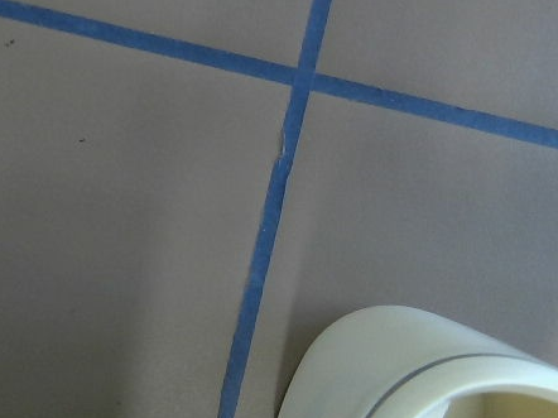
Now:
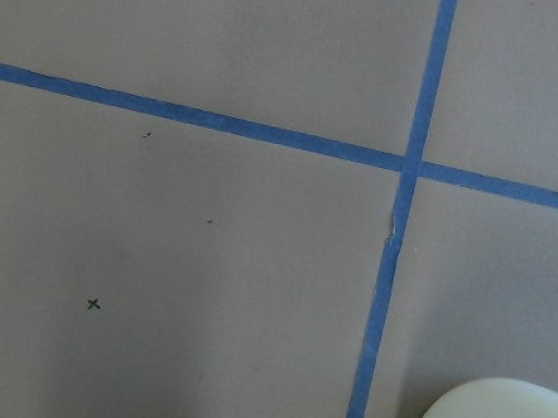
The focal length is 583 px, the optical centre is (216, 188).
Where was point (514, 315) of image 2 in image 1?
[411, 239]
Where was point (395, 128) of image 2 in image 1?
[287, 36]
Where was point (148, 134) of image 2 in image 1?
[11, 42]
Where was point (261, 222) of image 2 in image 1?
[139, 141]
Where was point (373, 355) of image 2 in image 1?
[259, 284]
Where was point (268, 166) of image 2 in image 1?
[146, 78]
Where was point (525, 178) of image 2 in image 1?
[426, 92]
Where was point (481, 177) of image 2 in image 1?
[379, 91]
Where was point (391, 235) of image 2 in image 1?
[281, 155]
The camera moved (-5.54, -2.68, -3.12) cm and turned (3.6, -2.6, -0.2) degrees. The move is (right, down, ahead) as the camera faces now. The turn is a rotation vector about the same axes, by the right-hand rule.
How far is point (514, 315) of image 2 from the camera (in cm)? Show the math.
Same point in image 1: (411, 239)
Lens distortion: small
Without the rotation = (411, 239) rotated by (-3.6, 2.6, 0.2) degrees = (442, 278)
Parallax in x = 442 - 514 = -72 px
Pixels from centre = 442 - 216 = 226 px
Depth = (focal length · move right - pixels from centre · move ahead) / parallax = (583 · (-5.54) - 226 · (-3.12)) / (-72) = (-3229.82 - (-705.12)) / (-72) = -2524.7 / (-72) = 35.1 cm
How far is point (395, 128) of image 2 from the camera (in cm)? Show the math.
Same point in image 1: (287, 36)
Lens distortion: small
Without the rotation = (287, 36) rotated by (-3.6, 2.6, 0.2) degrees = (313, 74)
Parallax in x = 313 - 395 = -82 px
Pixels from centre = 313 - 216 = 97 px
Depth = (focal length · move right - pixels from centre · move ahead) / parallax = (583 · (-5.54) - 97 · (-3.12)) / (-82) = (-3229.82 - (-302.64)) / (-82) = -2927.18 / (-82) = 35.7 cm
